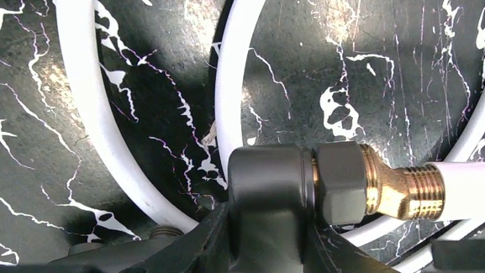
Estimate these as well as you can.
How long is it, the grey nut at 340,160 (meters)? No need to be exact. about 0.03 m
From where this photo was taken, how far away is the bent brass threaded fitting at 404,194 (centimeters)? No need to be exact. about 11 cm
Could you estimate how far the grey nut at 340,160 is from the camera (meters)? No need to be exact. about 0.11 m
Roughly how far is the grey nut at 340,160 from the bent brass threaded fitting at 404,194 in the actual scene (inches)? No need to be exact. about 1 in
